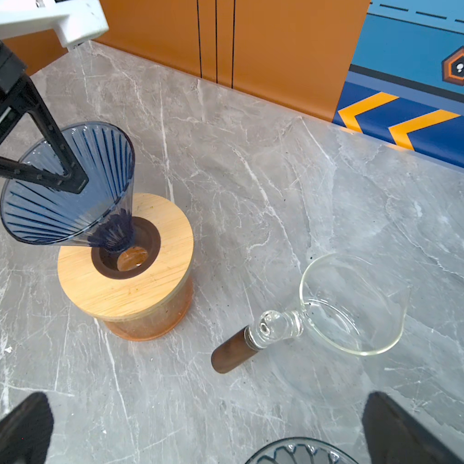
Question: If a marble started at the blue dripper near (x=46, y=216) and rolled straight toward the left edge of the photo, would it cross the photo's centre line? Return JSON.
Answer: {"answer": "no"}

Question: False or true: from the camera, it is false that the brown handle near (x=236, y=350) is right of the blue dripper near (x=46, y=216)? Return JSON.
Answer: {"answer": "false"}

